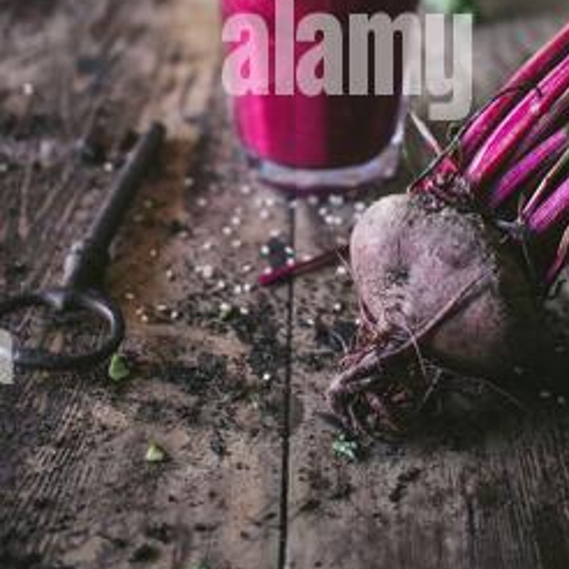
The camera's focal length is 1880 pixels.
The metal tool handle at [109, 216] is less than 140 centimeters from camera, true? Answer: Yes
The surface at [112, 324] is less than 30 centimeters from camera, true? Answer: No
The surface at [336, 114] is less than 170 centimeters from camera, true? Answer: Yes
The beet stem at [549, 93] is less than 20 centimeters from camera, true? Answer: No
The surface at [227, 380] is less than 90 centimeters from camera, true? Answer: Yes
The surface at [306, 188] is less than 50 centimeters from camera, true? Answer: No
